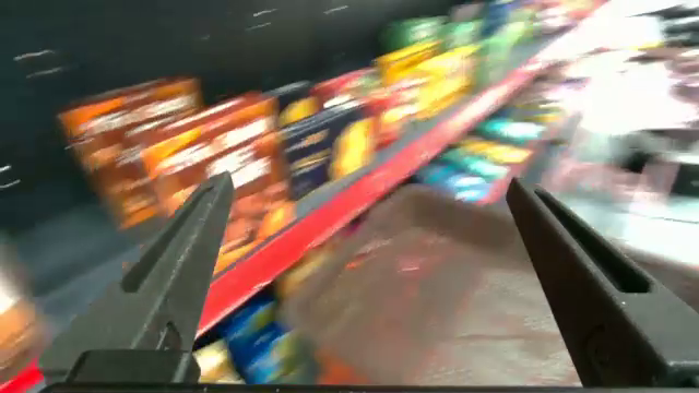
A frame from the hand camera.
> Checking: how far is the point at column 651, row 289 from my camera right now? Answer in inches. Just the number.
3.0
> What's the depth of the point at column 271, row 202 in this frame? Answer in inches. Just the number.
20.3
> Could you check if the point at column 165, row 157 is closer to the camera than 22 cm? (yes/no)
no
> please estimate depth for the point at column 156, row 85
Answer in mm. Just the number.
489
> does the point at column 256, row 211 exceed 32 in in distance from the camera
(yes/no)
no
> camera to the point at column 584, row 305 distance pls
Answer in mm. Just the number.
82
